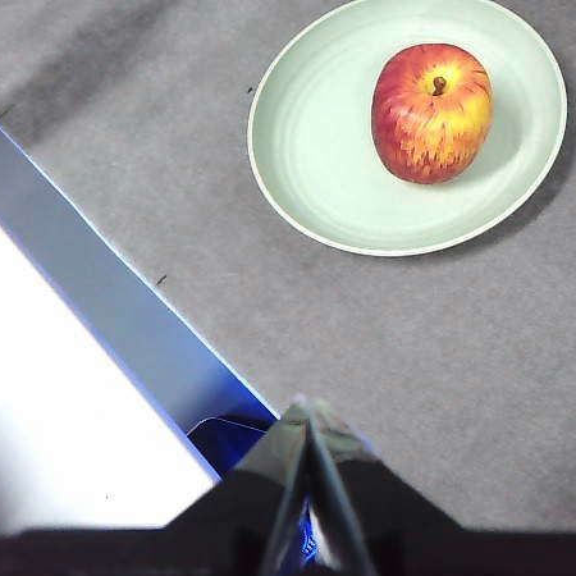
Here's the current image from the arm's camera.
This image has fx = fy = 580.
more distant of the plate / the apple: The plate
the apple real width: 7 cm
